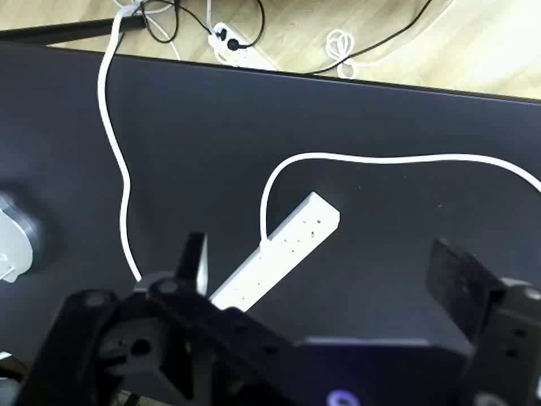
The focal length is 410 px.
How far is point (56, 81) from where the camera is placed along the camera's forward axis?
0.575 metres

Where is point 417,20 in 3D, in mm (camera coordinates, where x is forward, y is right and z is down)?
(1130, 387, -485)

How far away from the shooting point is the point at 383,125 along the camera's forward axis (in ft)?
1.650

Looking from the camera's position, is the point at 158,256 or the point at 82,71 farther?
the point at 158,256

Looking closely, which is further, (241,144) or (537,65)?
(537,65)

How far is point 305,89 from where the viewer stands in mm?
503

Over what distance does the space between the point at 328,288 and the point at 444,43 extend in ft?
2.771

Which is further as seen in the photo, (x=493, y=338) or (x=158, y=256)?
(x=158, y=256)

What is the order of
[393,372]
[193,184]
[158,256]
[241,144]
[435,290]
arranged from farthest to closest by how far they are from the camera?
[158,256] > [193,184] > [241,144] > [435,290] > [393,372]

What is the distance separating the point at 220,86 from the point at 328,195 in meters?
0.200

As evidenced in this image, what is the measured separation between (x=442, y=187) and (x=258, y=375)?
0.492 metres

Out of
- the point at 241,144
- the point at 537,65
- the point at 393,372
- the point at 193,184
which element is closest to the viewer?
the point at 393,372

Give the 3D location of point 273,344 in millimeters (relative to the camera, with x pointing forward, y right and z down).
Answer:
(87, 0, 30)

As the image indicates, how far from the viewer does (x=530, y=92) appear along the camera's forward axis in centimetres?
114.5

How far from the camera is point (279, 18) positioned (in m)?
1.210

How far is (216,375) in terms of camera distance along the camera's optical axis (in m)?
0.097

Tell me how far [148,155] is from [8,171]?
0.275m

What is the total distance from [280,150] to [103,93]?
0.840 ft

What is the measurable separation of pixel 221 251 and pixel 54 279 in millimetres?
366

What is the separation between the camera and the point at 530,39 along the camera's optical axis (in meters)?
1.096

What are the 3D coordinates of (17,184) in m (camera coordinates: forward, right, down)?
(0.681, -0.434, -0.031)

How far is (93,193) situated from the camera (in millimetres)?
650

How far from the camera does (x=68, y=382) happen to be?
7.8cm
